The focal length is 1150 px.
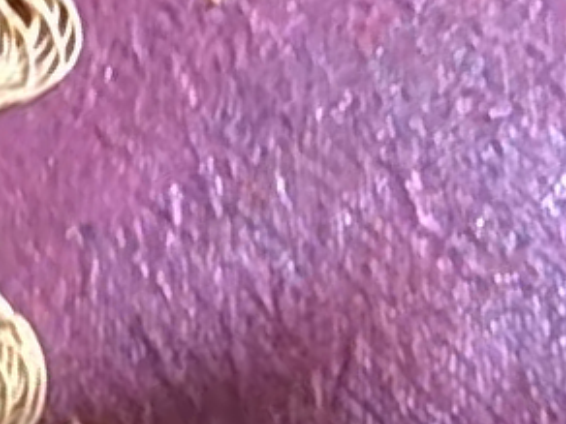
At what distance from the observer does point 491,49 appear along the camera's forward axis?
497 mm

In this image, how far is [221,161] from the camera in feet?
1.58

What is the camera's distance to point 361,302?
18.17 inches

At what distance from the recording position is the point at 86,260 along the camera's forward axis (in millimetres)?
464

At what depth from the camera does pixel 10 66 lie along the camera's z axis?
48.8 centimetres

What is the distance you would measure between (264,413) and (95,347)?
0.07m

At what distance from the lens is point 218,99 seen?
49.0 cm

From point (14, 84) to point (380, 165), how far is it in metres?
0.16

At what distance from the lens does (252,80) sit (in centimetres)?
49.4

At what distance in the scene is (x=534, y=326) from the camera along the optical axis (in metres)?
0.46

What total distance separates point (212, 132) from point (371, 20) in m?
0.08

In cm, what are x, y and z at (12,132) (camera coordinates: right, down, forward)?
(-11.4, -3.4, 48.1)

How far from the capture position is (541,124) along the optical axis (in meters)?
0.48

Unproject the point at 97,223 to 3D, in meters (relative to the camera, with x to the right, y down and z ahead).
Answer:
(-0.076, 0.005, 0.471)

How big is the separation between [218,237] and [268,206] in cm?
2.5

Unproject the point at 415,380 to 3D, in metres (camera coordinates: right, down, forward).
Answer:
(0.051, 0.065, 0.449)

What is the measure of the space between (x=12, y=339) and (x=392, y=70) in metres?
0.19

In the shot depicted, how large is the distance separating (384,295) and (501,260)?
1.89 inches
